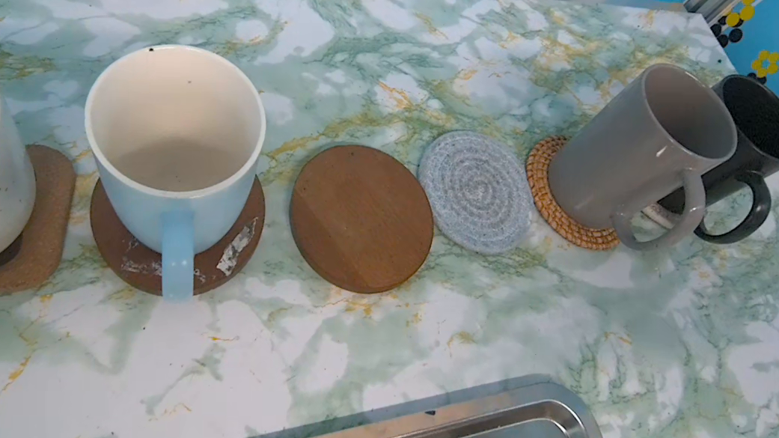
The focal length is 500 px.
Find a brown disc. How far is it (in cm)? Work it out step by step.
Location: (361, 219)
Edges: (306, 164), (414, 272)
Apparent size = sqrt((414 - 306)^2 + (272 - 164)^2) = 153 px
Real size ≈ 10.8 cm
Depth = focal length * real size / apparent size = 500 * 10.8 / 153 = 35.3 cm
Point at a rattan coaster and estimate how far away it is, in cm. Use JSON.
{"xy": [601, 240], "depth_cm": 43.4}
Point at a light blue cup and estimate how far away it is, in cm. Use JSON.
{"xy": [171, 106], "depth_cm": 28.2}
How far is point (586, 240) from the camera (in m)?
0.43
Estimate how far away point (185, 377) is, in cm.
29.8
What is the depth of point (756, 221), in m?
0.40
